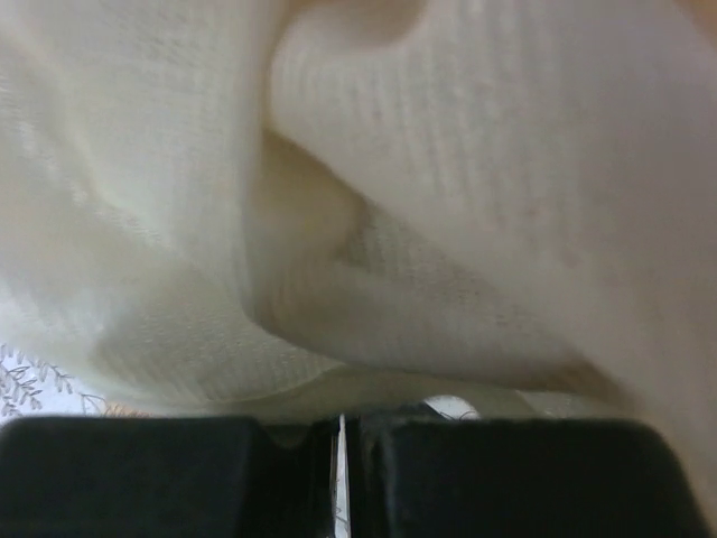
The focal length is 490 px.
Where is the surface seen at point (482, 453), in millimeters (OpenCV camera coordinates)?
(8, 12, 32)

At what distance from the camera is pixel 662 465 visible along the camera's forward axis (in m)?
0.033

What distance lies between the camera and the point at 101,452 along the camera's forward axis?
0.032 metres

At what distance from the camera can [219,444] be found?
0.032 metres

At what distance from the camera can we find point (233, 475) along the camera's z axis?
31 mm

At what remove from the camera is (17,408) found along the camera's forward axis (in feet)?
0.558

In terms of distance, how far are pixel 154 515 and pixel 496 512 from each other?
0.021m

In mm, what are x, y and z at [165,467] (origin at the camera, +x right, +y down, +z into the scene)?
(-13, 13, 31)

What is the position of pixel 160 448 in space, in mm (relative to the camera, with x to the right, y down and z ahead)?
(-13, 12, 32)

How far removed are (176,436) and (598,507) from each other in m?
0.028

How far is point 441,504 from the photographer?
30 millimetres

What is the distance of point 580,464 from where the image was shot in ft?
0.104

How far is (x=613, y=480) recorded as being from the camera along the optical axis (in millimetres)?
31

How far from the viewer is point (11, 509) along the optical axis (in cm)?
2.9
